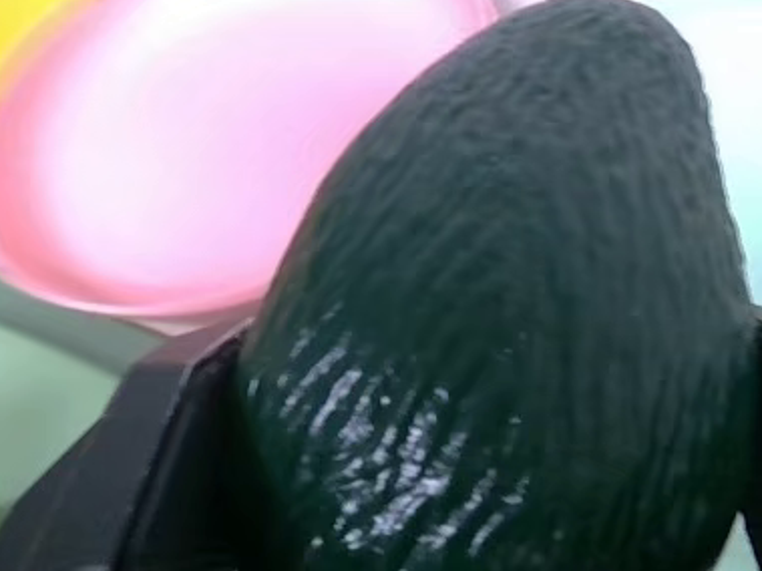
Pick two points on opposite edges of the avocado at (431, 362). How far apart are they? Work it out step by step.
True size ≈ 5.3 cm
Edges: (238, 362), (754, 362)
Size in the image = 754 - 238 = 516 px
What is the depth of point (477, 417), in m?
0.067
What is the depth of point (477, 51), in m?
0.095
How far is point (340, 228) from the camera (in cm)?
7.9
